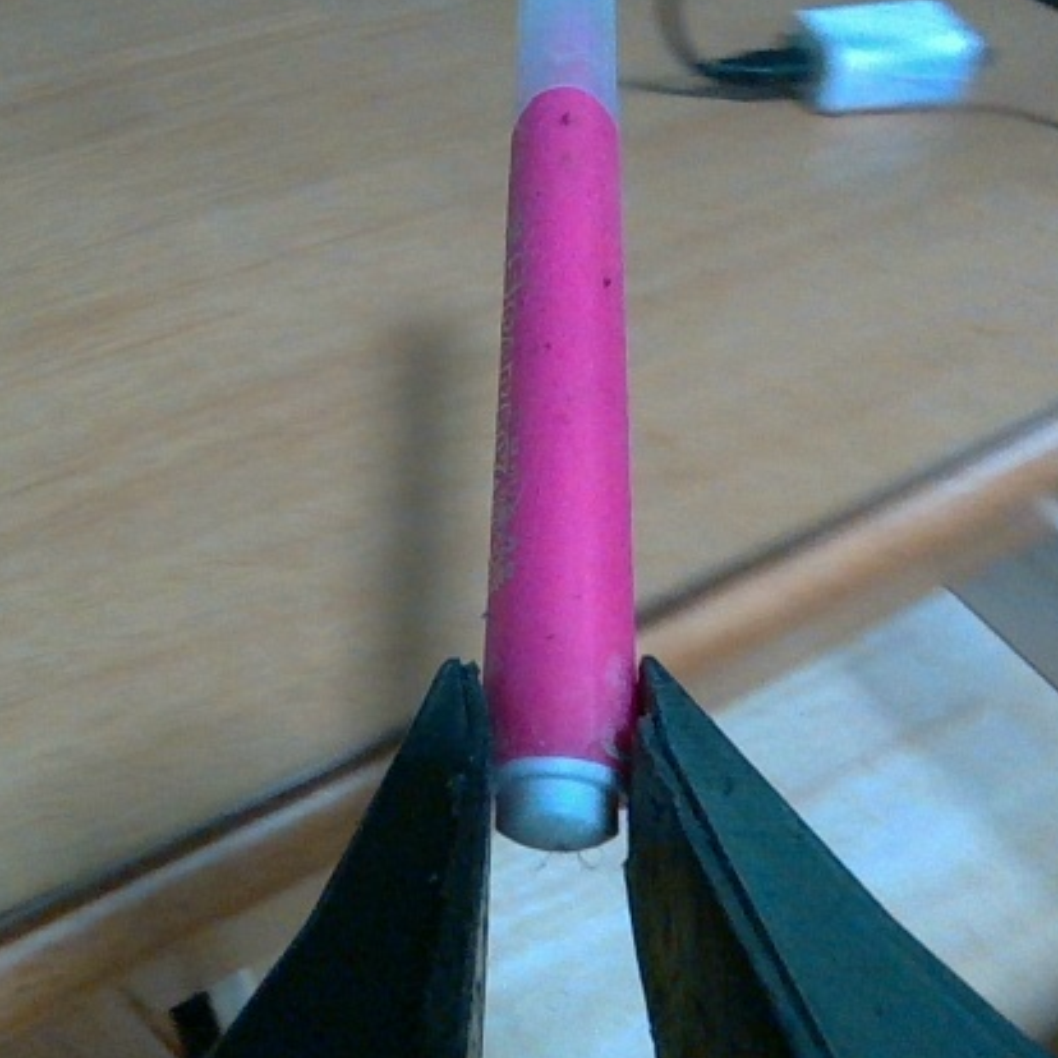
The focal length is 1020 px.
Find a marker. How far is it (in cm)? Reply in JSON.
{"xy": [563, 415], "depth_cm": 11.4}
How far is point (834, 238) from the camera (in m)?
0.292
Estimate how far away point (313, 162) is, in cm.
31.7
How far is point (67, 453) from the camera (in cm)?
22.9
